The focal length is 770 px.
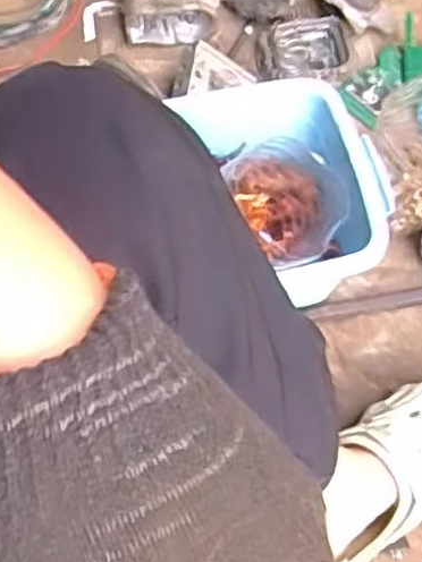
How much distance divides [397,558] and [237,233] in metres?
0.382

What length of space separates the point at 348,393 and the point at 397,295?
11.2cm

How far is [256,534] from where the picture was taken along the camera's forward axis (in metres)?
0.161

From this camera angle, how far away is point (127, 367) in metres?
0.163

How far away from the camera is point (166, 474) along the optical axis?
0.157 meters

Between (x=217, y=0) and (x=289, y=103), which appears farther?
(x=217, y=0)

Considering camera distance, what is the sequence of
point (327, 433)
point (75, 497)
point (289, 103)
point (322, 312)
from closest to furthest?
1. point (75, 497)
2. point (327, 433)
3. point (289, 103)
4. point (322, 312)

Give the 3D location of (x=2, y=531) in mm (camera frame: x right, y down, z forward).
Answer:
(-41, 49, 154)

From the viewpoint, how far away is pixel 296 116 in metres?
0.705

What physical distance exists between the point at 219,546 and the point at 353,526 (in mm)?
525

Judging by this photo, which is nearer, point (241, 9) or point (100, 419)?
point (100, 419)

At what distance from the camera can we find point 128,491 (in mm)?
155

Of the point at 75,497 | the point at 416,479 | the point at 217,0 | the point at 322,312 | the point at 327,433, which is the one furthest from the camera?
the point at 217,0

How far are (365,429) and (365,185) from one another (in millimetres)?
210

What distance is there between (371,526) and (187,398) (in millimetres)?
523

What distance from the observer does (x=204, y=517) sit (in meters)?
0.157

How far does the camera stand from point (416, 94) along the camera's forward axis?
0.715 metres

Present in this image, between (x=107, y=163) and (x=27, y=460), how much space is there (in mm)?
220

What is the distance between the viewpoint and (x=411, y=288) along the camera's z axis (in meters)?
0.786

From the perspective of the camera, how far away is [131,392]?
0.528ft

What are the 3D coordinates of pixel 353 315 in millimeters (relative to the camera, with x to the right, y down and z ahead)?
(142, 34, 775)

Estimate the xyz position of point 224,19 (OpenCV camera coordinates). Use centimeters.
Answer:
(1.6, -31.1, 89.3)

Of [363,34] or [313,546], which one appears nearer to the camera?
[313,546]
